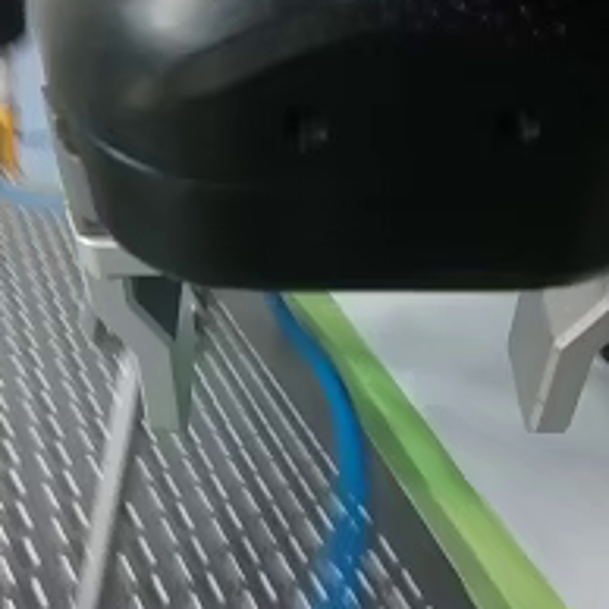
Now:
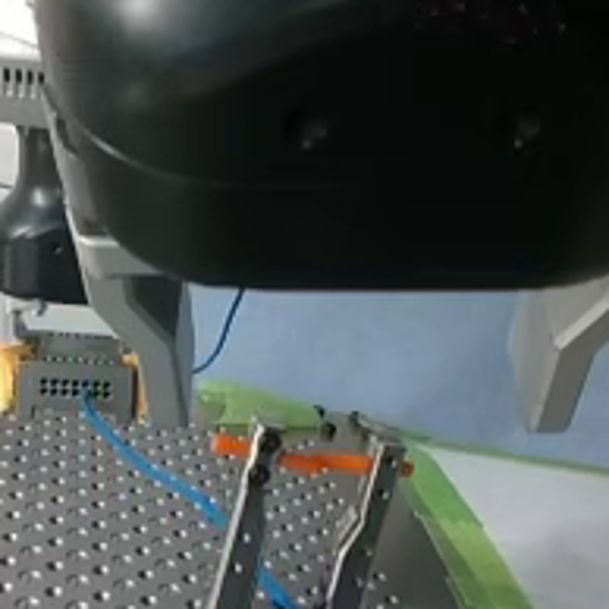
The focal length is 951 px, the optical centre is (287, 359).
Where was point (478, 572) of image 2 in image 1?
[335, 339]
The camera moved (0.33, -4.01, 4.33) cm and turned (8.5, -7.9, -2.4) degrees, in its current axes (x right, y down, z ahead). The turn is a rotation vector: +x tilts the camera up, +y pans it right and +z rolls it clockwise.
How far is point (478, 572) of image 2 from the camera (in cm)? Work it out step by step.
Match in image 1: (335, 339)
Lens distortion: small
Corrected for the turn = (335, 339) rotated by (-8.5, 7.9, 2.4) degrees = (467, 487)
Shift in y = 487 − 572 = -85 px
Pixels from centre = 487 − 359 = 128 px
Depth = (focal length × move down − pixels from centre × move ahead) ÷ shift = (951 × (-4.01) − 128 × 4.33) ÷ (-85) = (-3813.51 − 554.24) ÷ (-85) = -4367.75 ÷ (-85) = 51.4 cm
